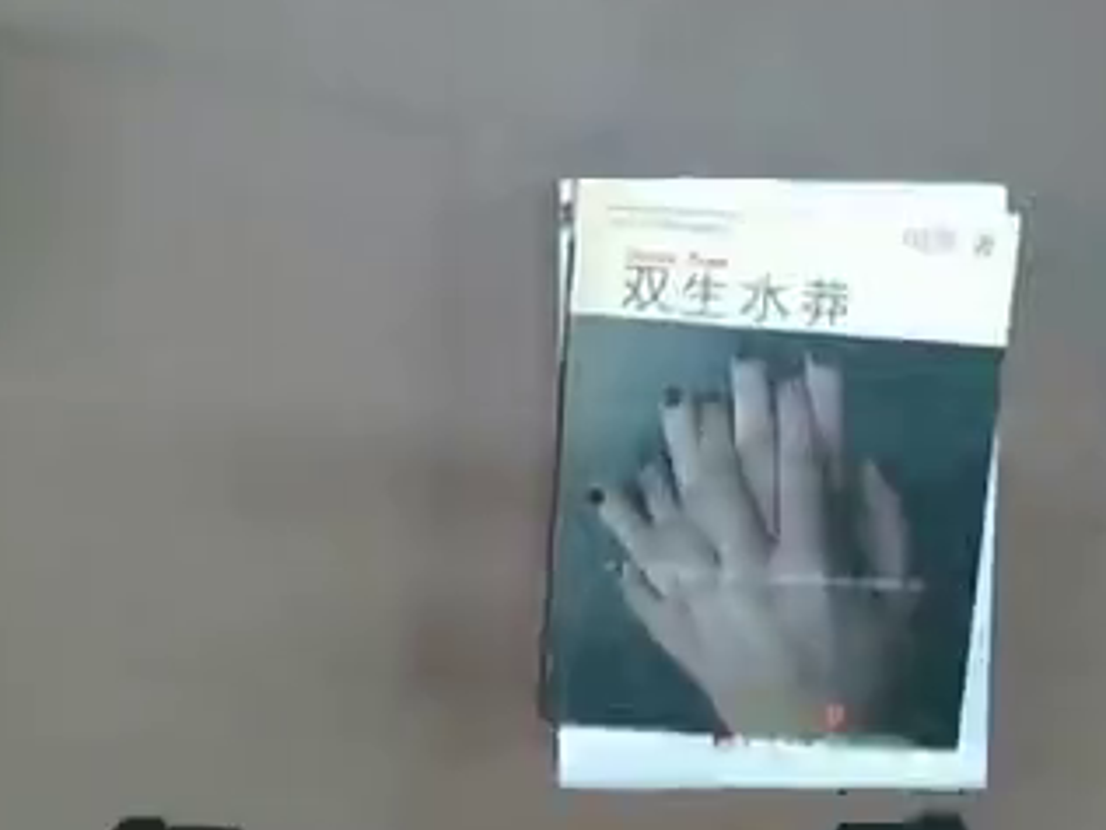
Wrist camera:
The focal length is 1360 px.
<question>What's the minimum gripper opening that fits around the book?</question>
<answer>16.8 cm</answer>
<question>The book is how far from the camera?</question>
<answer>51.7 cm</answer>
